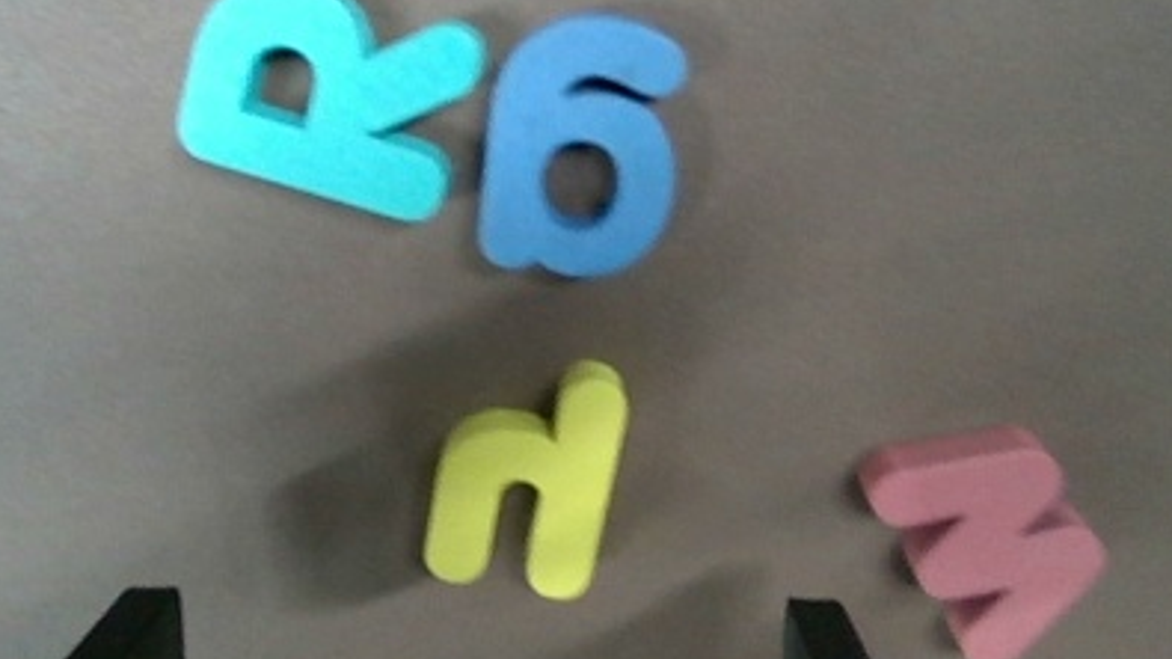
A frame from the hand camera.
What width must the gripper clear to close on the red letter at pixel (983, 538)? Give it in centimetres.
2.4 centimetres
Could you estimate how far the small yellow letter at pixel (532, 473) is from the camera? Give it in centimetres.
15.5 centimetres
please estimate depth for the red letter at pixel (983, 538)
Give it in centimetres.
15.8 centimetres
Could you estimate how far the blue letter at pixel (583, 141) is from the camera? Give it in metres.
0.143 metres
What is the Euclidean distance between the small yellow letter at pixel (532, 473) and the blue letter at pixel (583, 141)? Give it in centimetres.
4.6 centimetres
